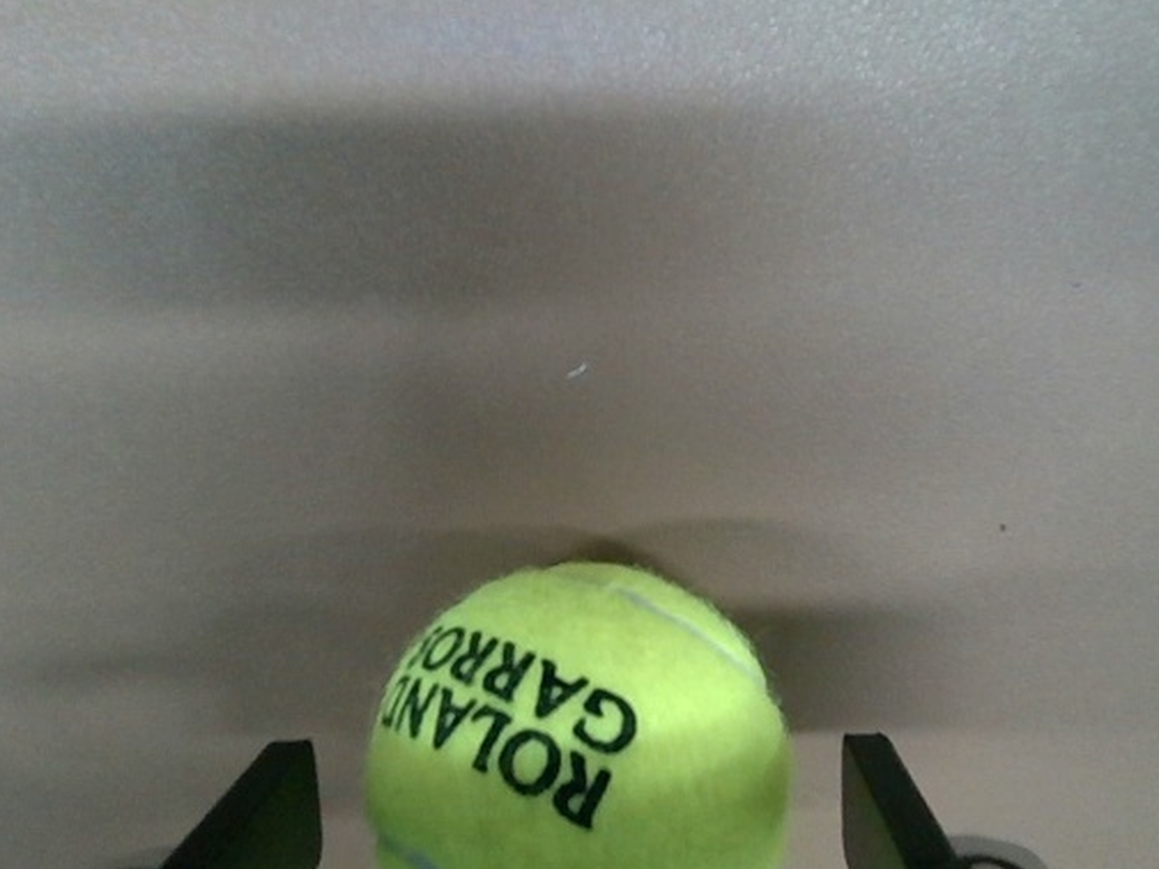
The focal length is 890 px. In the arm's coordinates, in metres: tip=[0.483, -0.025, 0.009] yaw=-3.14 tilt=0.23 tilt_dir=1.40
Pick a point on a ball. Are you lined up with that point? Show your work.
Ball: pixel (580, 798)
Going straight down, the gripper lands at: (588, 701)
Gap right in the picture ≈ 0.005 m
Gap up in the picture ≈ 0.029 m (measured in the arm's xy plane; from this camera angle, the point appears below the landing spot)
Picture right, in the arm's axes = (cos(yaw), sin(yaw)) = (cos(-3.14), sin(-3.14)) = (-1.000, -0.002)
Picture up, in the arm's axes = (-sin(yaw), cos(yaw)) = (0.002, -1.000)
Move = gap right × picture right + gap up × picture up = 0.005 × (-1.000, -0.002) + 0.029 × (0.002, -1.000) = (-0.005, -0.029) m
New position = tip + move = (0.483, -0.025) + (-0.005, -0.029) = (0.478, -0.054) m
Distance to move = √((-0.005)² + (-0.029)²) = 0.029 m
Lined up (within 0.02 m)? 0.029 ≥ 0.02, so no
